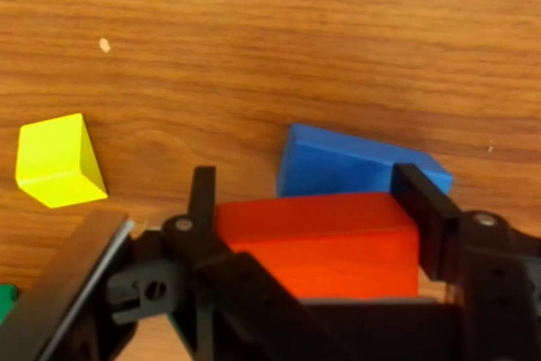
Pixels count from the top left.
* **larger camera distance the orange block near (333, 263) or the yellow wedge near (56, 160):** yellow wedge
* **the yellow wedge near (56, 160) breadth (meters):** 0.033
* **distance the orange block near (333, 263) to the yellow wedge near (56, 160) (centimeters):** 12.2
